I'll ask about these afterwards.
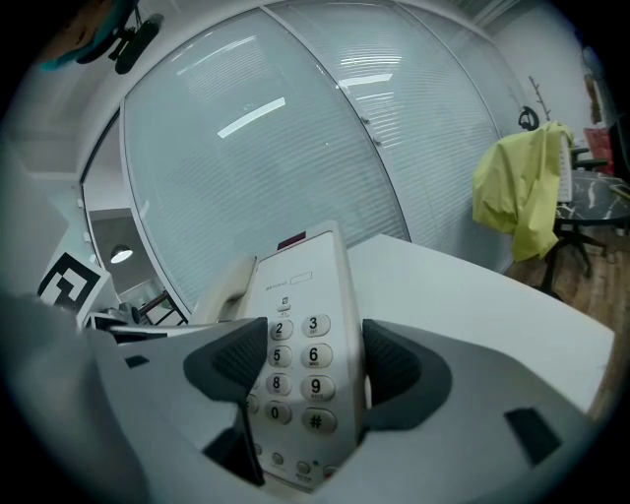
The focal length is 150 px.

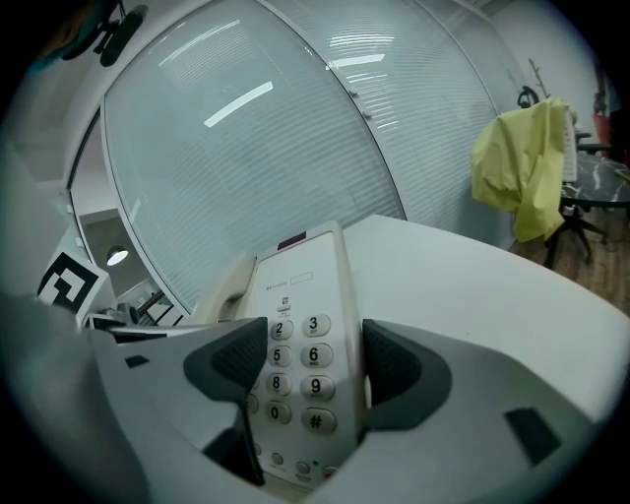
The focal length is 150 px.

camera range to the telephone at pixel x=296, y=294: 10.2 centimeters
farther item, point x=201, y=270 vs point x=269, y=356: point x=201, y=270
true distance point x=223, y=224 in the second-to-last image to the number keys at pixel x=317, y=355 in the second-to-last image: 58.3 centimeters
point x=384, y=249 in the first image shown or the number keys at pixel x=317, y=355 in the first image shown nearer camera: the number keys at pixel x=317, y=355 in the first image shown
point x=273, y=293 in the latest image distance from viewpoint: 11.1 centimeters
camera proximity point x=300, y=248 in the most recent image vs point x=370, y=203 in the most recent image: point x=300, y=248 in the most recent image
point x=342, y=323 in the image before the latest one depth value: 8.1 centimeters
